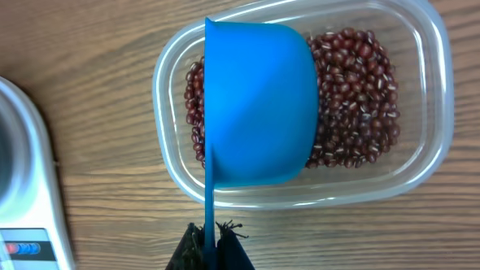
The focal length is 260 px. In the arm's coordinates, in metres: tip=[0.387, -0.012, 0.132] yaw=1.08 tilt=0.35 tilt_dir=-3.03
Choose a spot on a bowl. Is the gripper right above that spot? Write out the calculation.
Bowl: at (404, 20)
Spot straight below the gripper: (241, 184)
Offset right in the picture ≈ 0.088 m
Offset up in the picture ≈ 0.097 m
Picture right, in the arm's axes = (cos(yaw), sin(yaw)) = (cos(1.08), sin(1.08)) = (0.471, 0.882)
Picture up, in the arm's axes = (-sin(yaw), cos(yaw)) = (-0.882, 0.471)
Move = offset right * picture right + offset up * picture up = 0.088 * (0.471, 0.882) + 0.097 * (-0.882, 0.471) = (-0.044, 0.123) m
Target = tip + move = (0.387, -0.012) + (-0.044, 0.123) = (0.343, 0.111) m
Distance to move = sqrt((-0.044)^2 + 0.123^2) = 0.131 m
Lined up (within 0.02 m)? 0.131 >= 0.02, so no
